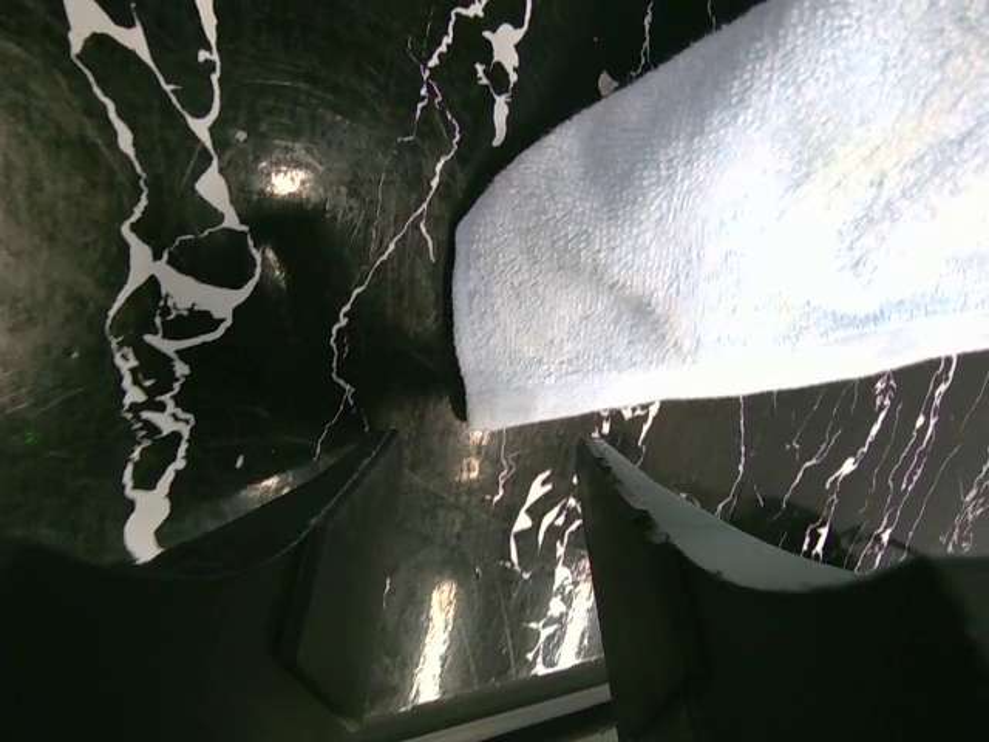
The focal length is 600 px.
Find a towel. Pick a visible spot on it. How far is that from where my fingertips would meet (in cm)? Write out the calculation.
Where the fingertips would meet: at (489, 455), depth ~ 14.9 cm
Towel: at (761, 220), depth ~ 13.5 cm
Ahead = object depth - fingertip depth = 13.5 - 14.9 = -1.4 cm
Right of the fingertips ~ 6.2 cm
Down from the fingertips ~ -5.5 cm
Distance = sqrt(ahead**2 + right**2 + down**2) = sqrt((-1.4)**2 + 6.2**2 + (-5.5)**2) = 8.4 cm
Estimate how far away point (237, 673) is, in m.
0.062
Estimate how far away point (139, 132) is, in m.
0.112
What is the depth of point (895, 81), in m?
0.118
